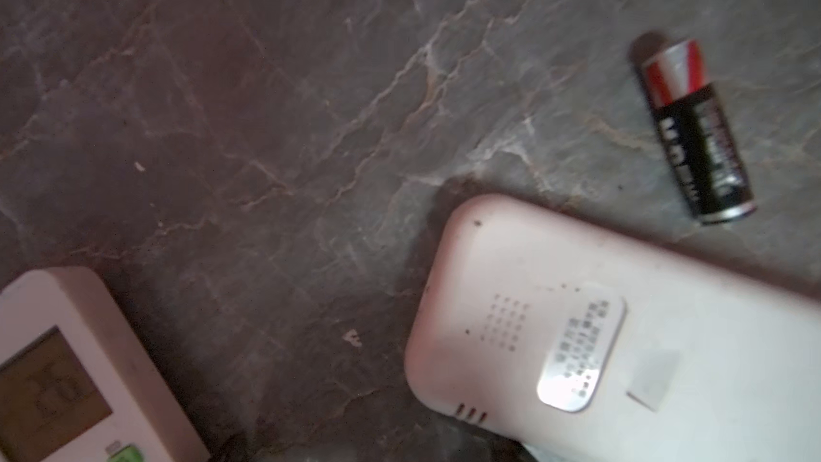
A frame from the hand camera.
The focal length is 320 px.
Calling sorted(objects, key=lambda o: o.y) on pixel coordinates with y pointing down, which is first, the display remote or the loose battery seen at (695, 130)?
The loose battery.

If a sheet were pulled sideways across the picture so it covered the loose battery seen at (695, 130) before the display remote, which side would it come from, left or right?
Right.

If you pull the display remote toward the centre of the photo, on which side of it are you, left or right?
Right.

